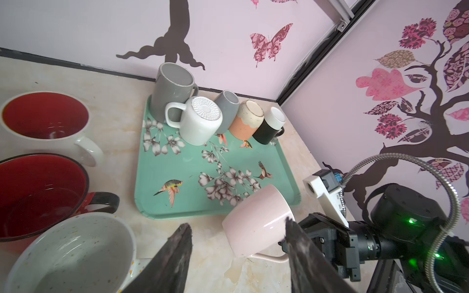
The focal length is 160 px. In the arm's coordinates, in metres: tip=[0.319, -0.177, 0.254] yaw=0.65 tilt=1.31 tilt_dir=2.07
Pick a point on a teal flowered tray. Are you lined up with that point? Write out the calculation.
Teal flowered tray: at (199, 180)
Where the gripper would land if it went straight down: (155, 286)
Offset right in the picture ≈ 0.034 m
Offset up in the picture ≈ 0.175 m
Picture right, in the arm's axes = (cos(yaw), sin(yaw)) = (cos(0.65), sin(0.65)) = (0.796, 0.605)
Picture up, in the arm's axes = (-sin(yaw), cos(yaw)) = (-0.605, 0.796)
Move = offset right × picture right + offset up × picture up = 0.034 × (0.796, 0.605) + 0.175 × (-0.605, 0.796) = (-0.079, 0.160) m
Target = tip + move = (0.319, -0.177) + (-0.079, 0.160) = (0.240, -0.017) m
Distance to move = √((-0.079)² + 0.160²) = 0.178 m
Lined up (within 0.02 m)? 0.178 ≥ 0.02, so no
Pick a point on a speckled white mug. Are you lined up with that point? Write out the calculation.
Speckled white mug: at (80, 258)
Where the gripper would land if it went straight down: (155, 286)
Offset right in the picture ≈ -0.102 m
Offset up in the picture ≈ 0.018 m
Picture right, in the arm's axes = (cos(yaw), sin(yaw)) = (cos(0.65), sin(0.65)) = (0.796, 0.605)
Picture up, in the arm's axes = (-sin(yaw), cos(yaw)) = (-0.605, 0.796)
Move = offset right × picture right + offset up × picture up = -0.102 × (0.796, 0.605) + 0.018 × (-0.605, 0.796) = (-0.092, -0.047) m
Target = tip + move = (0.319, -0.177) + (-0.092, -0.047) = (0.227, -0.224) m
Distance to move = √((-0.092)² + (-0.047)²) = 0.103 m
Lined up (within 0.02 m)? 0.103 ≥ 0.02, so no
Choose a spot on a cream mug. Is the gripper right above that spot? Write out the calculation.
Cream mug: at (44, 120)
Where the gripper would land if it went straight down: (155, 286)
Offset right in the picture ≈ -0.224 m
Offset up in the picture ≈ 0.159 m
Picture right, in the arm's axes = (cos(yaw), sin(yaw)) = (cos(0.65), sin(0.65)) = (0.796, 0.605)
Picture up, in the arm's axes = (-sin(yaw), cos(yaw)) = (-0.605, 0.796)
Move = offset right × picture right + offset up × picture up = -0.224 × (0.796, 0.605) + 0.159 × (-0.605, 0.796) = (-0.274, -0.009) m
Target = tip + move = (0.319, -0.177) + (-0.274, -0.009) = (0.045, -0.186) m
Distance to move = √((-0.274)² + (-0.009)²) = 0.274 m
Lined up (within 0.02 m)? 0.274 ≥ 0.02, so no
